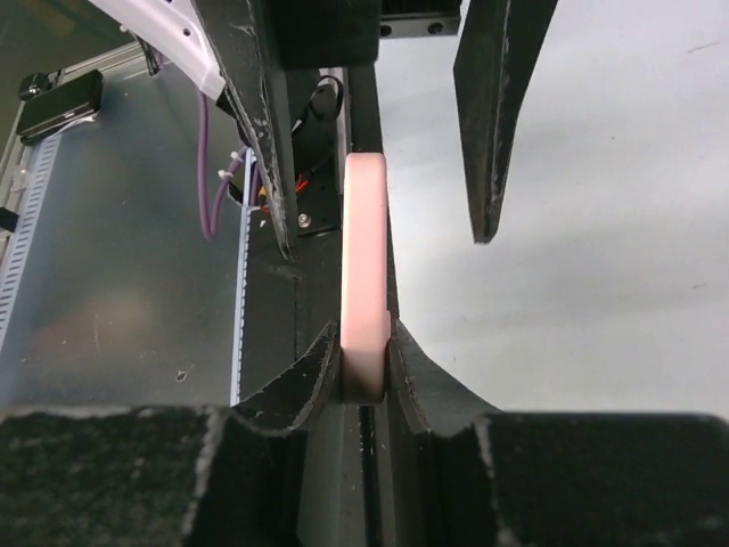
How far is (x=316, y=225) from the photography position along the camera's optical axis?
0.465 metres

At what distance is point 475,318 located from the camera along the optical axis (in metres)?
0.383

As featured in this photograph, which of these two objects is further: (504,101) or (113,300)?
(113,300)

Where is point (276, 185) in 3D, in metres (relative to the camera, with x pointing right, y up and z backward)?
(-0.029, 0.029, -0.139)

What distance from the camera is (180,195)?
1.849ft

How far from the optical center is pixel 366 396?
0.117 m

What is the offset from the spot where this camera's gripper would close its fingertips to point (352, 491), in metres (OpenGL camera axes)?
(-0.012, -0.154, -0.203)

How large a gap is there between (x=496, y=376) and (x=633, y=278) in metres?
0.135

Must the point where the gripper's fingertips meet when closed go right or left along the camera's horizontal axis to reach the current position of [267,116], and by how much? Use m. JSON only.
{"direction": "left", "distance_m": 0.029}

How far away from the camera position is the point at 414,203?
44.7 cm

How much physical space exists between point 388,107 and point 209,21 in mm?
414

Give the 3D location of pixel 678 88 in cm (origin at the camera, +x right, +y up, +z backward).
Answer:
(28.4, 17.3, -40.5)

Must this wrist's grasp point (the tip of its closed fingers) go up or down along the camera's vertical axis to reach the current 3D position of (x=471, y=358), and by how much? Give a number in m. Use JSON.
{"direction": "down", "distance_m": 0.051}

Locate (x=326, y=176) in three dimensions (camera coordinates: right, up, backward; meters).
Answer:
(-0.047, 0.110, -0.486)

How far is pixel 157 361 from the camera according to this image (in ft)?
1.554

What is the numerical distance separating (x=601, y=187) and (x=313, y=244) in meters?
0.277

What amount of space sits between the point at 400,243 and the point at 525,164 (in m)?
0.141

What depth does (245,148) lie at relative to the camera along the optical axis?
0.543m

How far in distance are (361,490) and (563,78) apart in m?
0.435

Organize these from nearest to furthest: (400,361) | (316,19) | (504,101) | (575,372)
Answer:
(400,361)
(504,101)
(316,19)
(575,372)

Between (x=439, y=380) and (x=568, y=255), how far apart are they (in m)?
0.328

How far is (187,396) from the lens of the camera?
44.5 cm

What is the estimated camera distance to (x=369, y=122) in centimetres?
51.0

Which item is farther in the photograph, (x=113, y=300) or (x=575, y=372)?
(x=113, y=300)

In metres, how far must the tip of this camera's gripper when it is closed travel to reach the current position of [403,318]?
0.257

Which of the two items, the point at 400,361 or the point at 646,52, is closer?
the point at 400,361

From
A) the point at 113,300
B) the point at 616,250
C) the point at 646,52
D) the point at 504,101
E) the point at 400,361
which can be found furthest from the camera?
the point at 113,300
